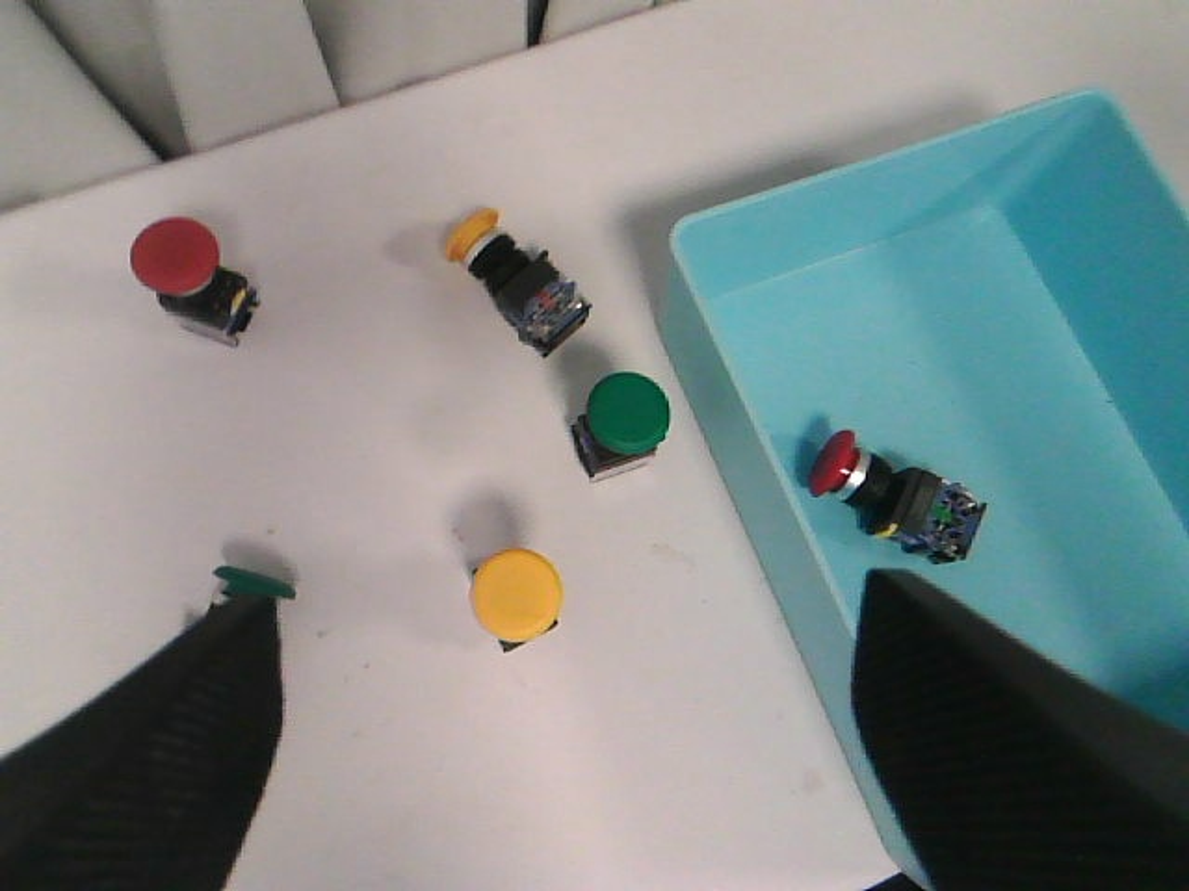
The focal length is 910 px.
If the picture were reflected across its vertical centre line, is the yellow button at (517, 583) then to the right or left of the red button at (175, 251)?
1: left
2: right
1

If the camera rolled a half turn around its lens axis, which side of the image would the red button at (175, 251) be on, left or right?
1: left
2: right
2

